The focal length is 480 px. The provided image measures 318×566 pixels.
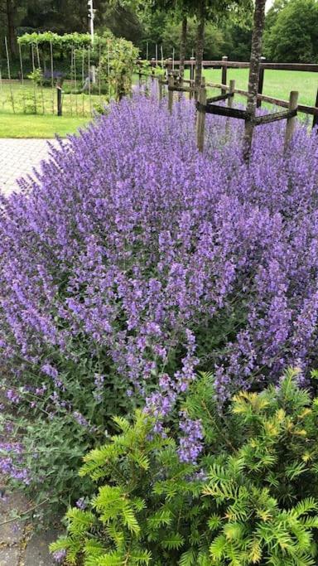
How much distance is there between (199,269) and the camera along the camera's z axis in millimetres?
2596

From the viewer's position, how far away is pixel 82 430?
2090 millimetres

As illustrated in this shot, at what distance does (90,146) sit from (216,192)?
83.1 inches

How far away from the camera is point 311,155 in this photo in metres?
5.29

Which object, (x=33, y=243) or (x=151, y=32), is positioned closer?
(x=33, y=243)

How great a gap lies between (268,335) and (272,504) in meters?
1.11

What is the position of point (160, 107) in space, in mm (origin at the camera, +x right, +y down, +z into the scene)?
(26, -3642, 9977)

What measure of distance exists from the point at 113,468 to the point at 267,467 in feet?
1.64

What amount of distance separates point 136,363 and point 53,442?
0.50m

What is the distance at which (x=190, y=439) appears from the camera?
1.61 m

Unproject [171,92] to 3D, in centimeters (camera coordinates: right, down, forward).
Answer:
(23, -370, 934)

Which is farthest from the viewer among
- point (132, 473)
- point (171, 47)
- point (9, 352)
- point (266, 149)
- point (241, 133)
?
point (171, 47)

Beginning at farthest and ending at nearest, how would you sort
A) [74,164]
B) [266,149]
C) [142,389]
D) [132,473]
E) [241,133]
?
[241,133] → [266,149] → [74,164] → [142,389] → [132,473]

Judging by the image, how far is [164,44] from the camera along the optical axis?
1836 inches

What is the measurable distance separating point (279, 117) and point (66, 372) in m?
4.10

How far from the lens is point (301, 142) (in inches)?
233

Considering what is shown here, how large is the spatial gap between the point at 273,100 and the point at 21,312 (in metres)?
6.22

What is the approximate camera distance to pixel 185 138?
21.7 feet

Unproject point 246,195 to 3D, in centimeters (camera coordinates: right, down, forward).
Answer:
(76, -76, 418)

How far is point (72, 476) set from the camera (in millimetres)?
2082

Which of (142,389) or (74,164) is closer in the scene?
(142,389)

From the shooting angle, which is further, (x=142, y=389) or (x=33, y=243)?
(x=33, y=243)

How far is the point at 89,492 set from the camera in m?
2.10
